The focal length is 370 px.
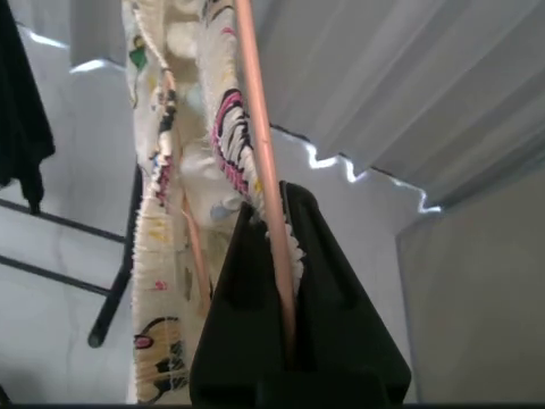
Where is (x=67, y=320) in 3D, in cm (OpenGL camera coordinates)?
(-53.1, -30.2, -90.4)

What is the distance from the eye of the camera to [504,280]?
1.139 meters

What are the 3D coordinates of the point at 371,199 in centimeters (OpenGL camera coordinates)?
(43.5, 2.3, -166.2)

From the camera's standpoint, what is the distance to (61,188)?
3.547 ft

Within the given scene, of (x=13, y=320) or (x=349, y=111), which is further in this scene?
(x=349, y=111)

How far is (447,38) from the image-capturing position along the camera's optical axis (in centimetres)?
115.0

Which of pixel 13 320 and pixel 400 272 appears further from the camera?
pixel 400 272

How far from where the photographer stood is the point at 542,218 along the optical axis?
3.627ft

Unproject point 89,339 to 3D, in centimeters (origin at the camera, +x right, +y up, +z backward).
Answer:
(-47.0, -34.5, -90.0)

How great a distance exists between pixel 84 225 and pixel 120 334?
1.107ft

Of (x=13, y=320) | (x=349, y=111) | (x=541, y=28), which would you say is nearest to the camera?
(x=13, y=320)

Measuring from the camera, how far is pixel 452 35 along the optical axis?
1142mm

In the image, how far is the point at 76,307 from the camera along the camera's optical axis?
0.928 metres

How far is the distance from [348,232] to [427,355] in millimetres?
513

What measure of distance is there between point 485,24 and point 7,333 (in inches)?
60.56

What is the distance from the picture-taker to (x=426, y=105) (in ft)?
4.430

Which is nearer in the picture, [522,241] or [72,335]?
[72,335]

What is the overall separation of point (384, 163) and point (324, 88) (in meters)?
0.471

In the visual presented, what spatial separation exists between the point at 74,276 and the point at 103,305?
0.382 feet

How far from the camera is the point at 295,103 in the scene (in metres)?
1.427

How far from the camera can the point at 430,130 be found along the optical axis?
1.440 metres

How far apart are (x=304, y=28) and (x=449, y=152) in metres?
0.783

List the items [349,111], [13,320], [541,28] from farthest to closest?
[349,111] > [541,28] > [13,320]
